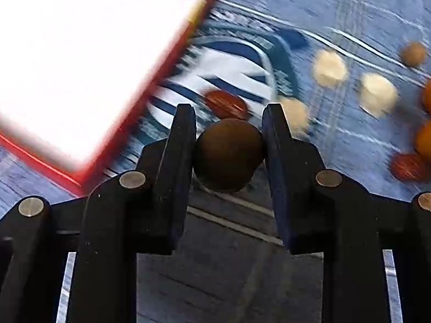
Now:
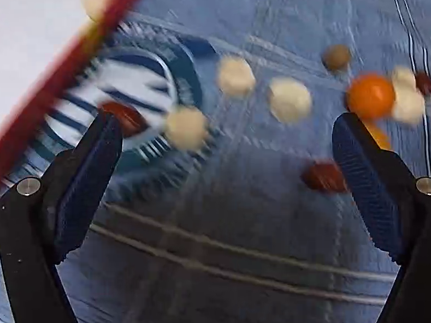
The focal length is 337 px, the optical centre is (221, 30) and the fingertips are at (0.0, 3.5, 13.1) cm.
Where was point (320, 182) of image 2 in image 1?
[403, 171]
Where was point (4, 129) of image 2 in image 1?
[118, 123]
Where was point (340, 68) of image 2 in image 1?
[416, 64]
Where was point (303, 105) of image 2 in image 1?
[388, 99]
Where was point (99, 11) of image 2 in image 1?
[196, 0]
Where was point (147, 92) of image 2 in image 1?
[247, 81]
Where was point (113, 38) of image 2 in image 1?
[207, 26]
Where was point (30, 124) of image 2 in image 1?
[136, 115]
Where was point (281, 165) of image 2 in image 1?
[370, 154]
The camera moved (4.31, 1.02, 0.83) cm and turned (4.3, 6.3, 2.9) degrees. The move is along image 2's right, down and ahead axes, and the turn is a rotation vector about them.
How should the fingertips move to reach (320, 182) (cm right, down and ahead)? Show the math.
In image 1: (403, 171)
Lens distortion: too large to triangulate
Depth by eye ~ 16.8 cm
Right of the camera ~ 5.5 cm
Down from the camera ~ 8.4 cm
From the fingertips = (right, down, depth) - fingertips = (5.5, 8.4, 16.8) - (0.0, 3.5, 13.1) = (5.5, 4.9, 3.7) cm
Is that point where the fingertips would close? no
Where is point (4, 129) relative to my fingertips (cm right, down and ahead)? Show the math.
In image 1: (118, 123)
Lens distortion: too large to triangulate
Depth by eye ~ 13.5 cm
Right of the camera ~ -10.7 cm
Down from the camera ~ 4.9 cm
From the fingertips = (right, down, depth) - fingertips = (-10.7, 4.9, 13.5) - (0.0, 3.5, 13.1) = (-10.7, 1.4, 0.4) cm
Is that point where the fingertips would close? no
